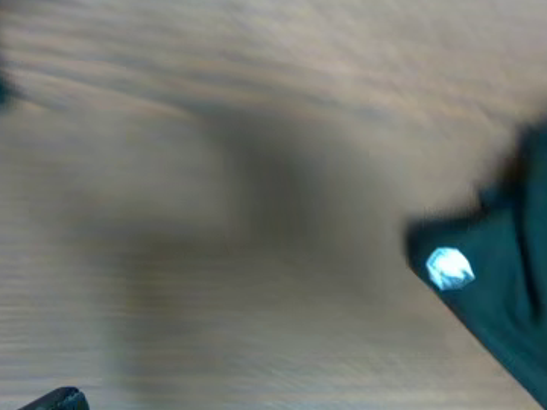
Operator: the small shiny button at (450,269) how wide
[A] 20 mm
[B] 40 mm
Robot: A
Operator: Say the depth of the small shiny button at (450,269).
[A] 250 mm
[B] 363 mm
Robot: A
